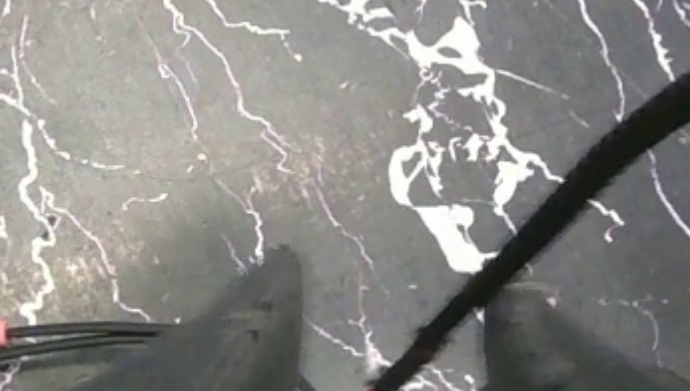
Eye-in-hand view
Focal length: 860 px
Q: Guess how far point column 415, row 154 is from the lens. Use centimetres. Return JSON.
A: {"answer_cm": 29.4}
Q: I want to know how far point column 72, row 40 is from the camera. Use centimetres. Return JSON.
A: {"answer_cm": 26.9}
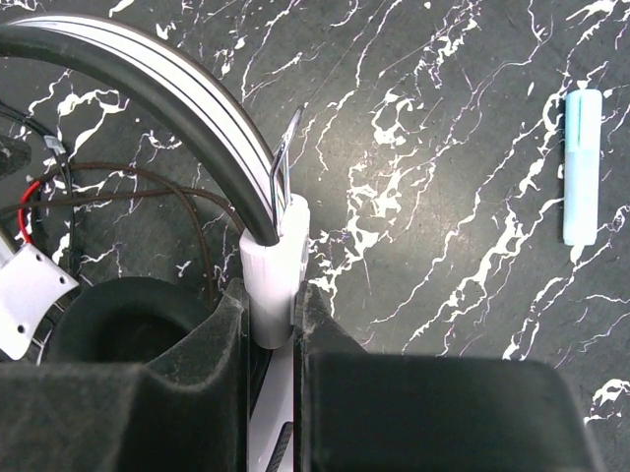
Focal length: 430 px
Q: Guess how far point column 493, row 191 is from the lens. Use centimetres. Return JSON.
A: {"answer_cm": 34.5}
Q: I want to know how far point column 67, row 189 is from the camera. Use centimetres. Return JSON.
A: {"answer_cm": 34.0}
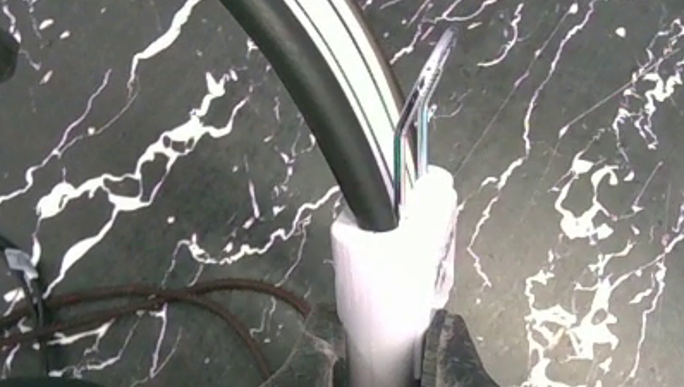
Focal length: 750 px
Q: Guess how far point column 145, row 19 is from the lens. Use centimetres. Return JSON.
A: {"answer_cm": 39.9}
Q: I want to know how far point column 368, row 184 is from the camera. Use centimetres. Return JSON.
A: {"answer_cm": 11.9}
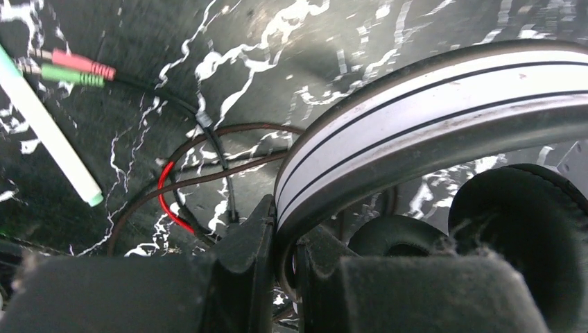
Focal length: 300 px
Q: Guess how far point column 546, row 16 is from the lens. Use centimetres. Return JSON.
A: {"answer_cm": 24.2}
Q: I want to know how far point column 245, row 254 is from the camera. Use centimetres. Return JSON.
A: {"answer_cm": 8.0}
